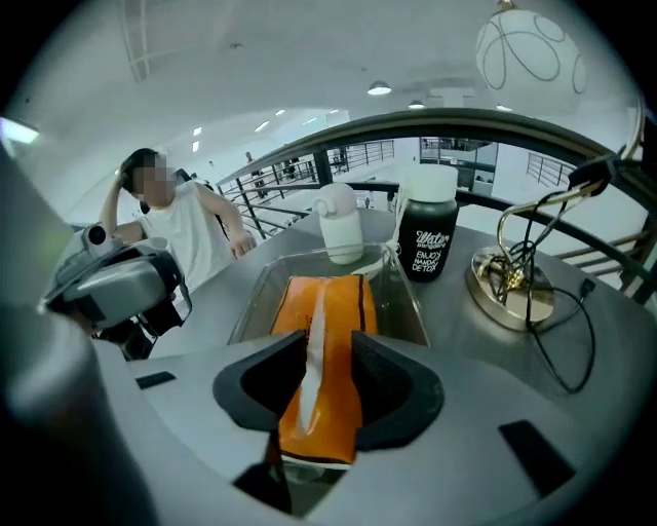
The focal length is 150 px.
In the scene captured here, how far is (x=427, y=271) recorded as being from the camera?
8.91 inches

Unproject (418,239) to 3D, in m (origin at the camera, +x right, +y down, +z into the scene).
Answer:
(0.128, -0.028, 0.205)

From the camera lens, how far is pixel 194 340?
0.773 feet

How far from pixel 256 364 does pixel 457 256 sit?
0.366m

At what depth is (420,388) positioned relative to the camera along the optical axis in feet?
0.133

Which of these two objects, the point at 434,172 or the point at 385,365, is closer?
the point at 385,365

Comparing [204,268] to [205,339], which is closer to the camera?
[205,339]

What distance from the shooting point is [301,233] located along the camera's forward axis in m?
0.483

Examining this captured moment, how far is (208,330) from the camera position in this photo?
0.253m

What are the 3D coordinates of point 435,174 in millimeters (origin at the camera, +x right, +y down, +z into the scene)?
(132, -106, 156)

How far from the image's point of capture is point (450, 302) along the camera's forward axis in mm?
201

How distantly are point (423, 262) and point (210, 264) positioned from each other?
736 mm

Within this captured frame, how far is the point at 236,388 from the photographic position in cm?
3.8

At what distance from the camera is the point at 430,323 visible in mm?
187

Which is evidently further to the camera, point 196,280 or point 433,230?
point 196,280

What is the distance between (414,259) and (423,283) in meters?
0.053

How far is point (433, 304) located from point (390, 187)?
18.91 inches
